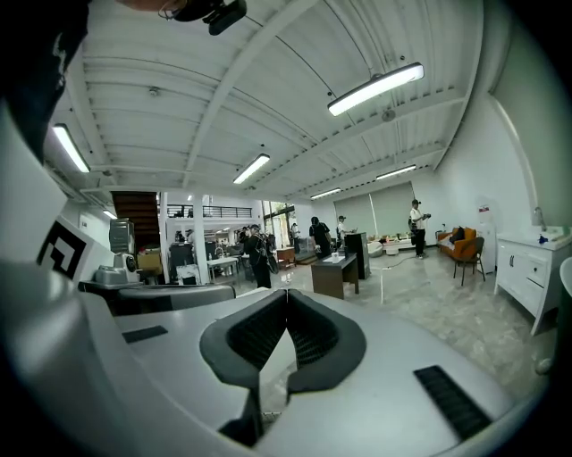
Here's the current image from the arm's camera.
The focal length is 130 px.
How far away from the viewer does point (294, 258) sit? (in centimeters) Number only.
515.6

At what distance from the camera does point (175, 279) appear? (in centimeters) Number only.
272.6

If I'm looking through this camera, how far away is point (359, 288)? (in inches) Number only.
90.1

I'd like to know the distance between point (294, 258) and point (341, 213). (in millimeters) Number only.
2634

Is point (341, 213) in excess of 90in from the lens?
yep

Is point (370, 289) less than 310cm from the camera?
yep

